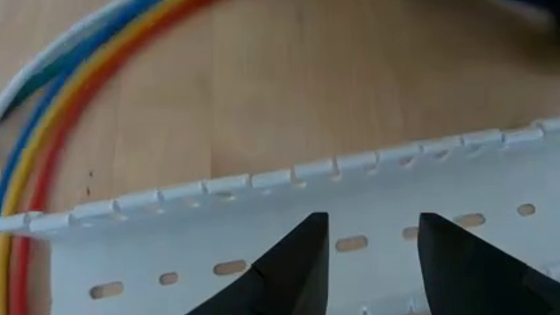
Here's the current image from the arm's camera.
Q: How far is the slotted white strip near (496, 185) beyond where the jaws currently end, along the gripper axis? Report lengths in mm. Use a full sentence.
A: In the gripper's forward direction, the gap from the tips to the slotted white strip near (496, 185) measures 68 millimetres.
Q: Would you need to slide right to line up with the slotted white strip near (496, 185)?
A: Yes.
